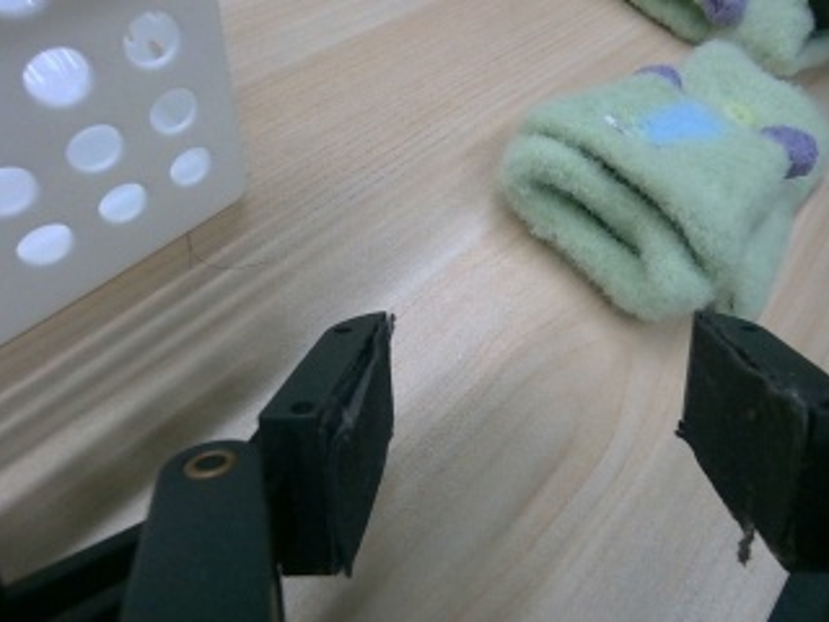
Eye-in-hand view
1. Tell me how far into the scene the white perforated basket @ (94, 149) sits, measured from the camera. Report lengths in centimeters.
9.6 cm.
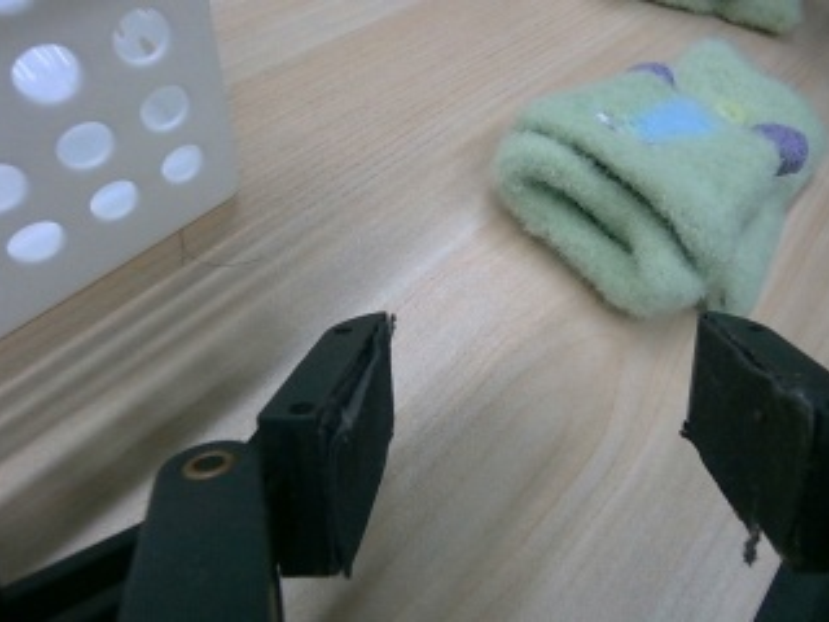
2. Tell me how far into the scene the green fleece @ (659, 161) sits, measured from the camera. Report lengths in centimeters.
14.3 cm.
